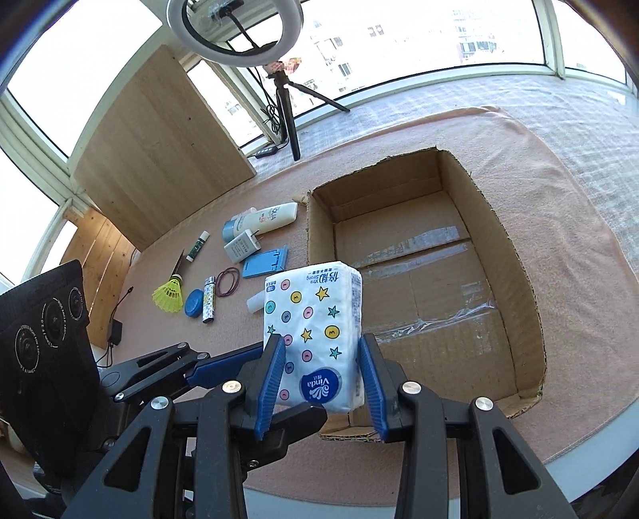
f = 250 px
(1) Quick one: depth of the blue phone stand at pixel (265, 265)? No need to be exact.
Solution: Depth: 35 centimeters.
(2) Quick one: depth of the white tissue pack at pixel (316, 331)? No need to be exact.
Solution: Depth: 12 centimeters.
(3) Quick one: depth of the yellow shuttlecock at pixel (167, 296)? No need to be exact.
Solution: Depth: 41 centimeters.
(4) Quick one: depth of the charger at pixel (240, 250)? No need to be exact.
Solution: Depth: 36 centimeters.
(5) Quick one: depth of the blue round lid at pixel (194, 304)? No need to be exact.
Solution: Depth: 38 centimeters.
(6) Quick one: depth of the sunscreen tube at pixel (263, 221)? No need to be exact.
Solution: Depth: 37 centimeters.
